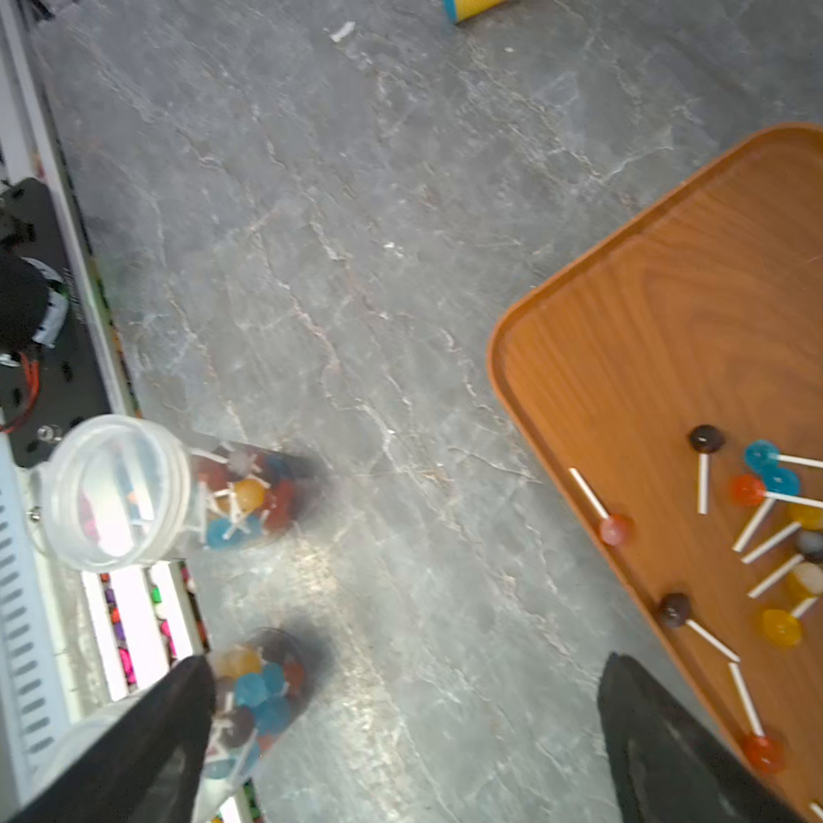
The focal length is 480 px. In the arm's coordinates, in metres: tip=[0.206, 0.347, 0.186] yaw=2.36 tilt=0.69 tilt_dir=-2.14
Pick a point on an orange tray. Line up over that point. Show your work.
Orange tray: at (765, 286)
Spot straight below the gripper: (456, 584)
Gap right in the picture ≈ 0.166 m
Gap up in the picture ≈ 0.148 m
Picture right, in the arm's axes = (cos(yaw), sin(yaw)) = (cos(2.36), sin(2.36)) = (-0.710, 0.704)
Picture up, in the arm's axes = (-sin(yaw), cos(yaw)) = (-0.704, -0.710)
Move = gap right × picture right + gap up × picture up = 0.166 × (-0.710, 0.704) + 0.148 × (-0.704, -0.710) = (-0.222, 0.012) m
New position = tip + move = (0.206, 0.347) + (-0.222, 0.012) = (-0.016, 0.359) m
Distance to move = √((-0.222)² + 0.012²) = 0.222 m
Lined up to begin with (within 0.02 m)? 0.222 ≥ 0.02, so no
